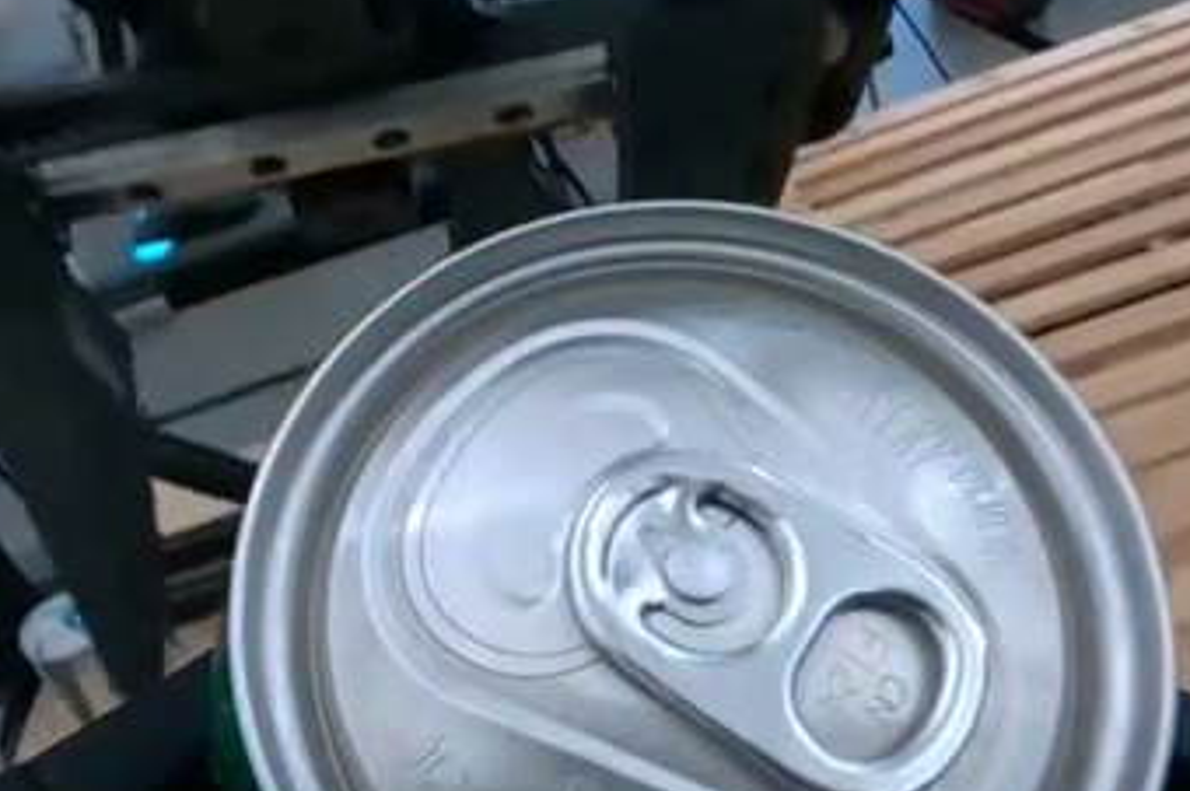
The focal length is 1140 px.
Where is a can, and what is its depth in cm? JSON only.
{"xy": [701, 687], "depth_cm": 6.0}
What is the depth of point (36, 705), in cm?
65.6
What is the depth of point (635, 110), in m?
0.159
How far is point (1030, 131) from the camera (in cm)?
47.0
